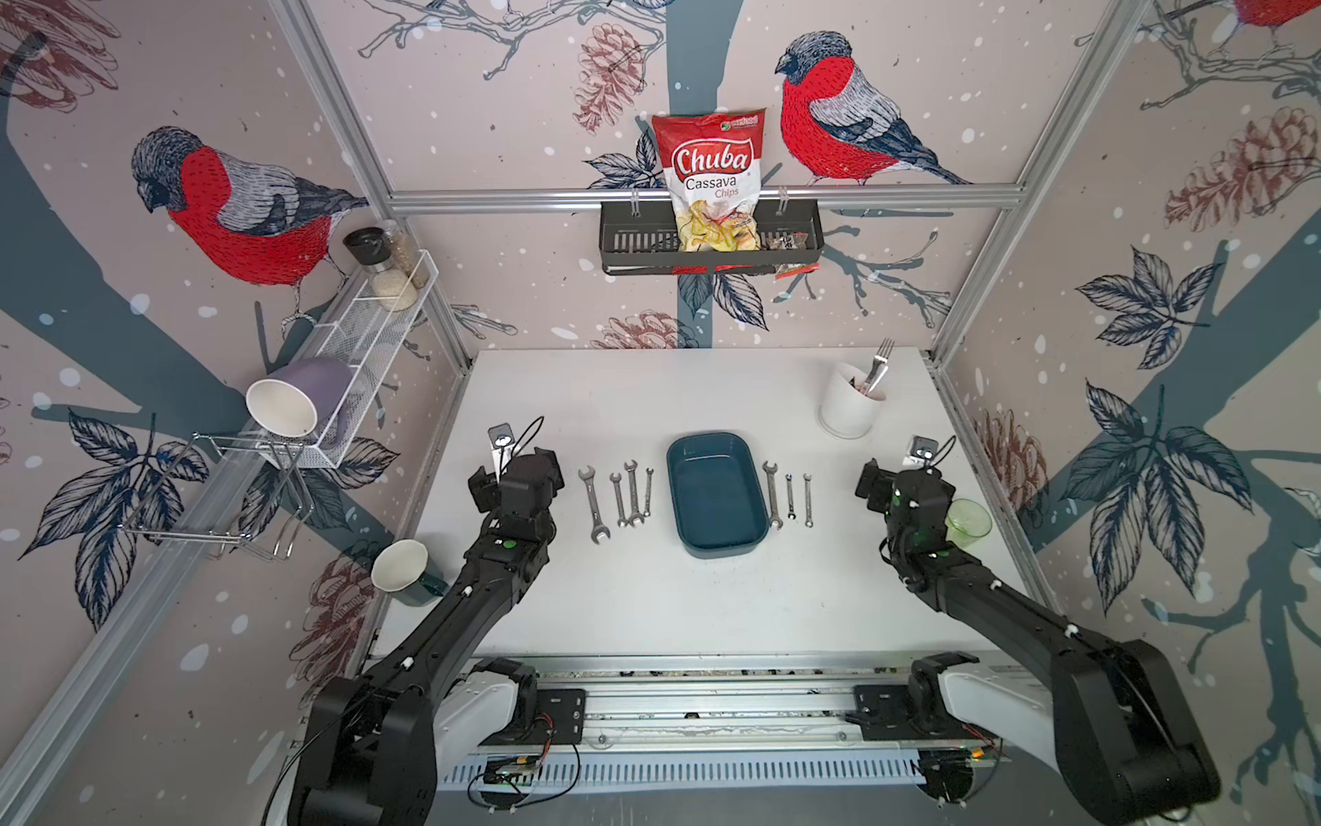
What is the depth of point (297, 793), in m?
0.402
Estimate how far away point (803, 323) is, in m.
1.233
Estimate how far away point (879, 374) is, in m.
1.037
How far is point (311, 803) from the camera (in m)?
0.399
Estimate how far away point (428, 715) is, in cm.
40.8
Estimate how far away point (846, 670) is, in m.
0.810
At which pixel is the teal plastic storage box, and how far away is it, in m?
(715, 482), 1.003 m
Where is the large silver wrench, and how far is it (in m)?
(600, 531), 0.940 m
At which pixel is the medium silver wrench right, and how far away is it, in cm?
(769, 469), 103.3 cm
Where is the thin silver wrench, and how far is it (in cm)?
(649, 511), 97.2 cm
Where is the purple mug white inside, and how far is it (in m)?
(320, 394), 0.617 m
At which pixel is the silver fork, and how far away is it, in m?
(881, 359), 1.054 m
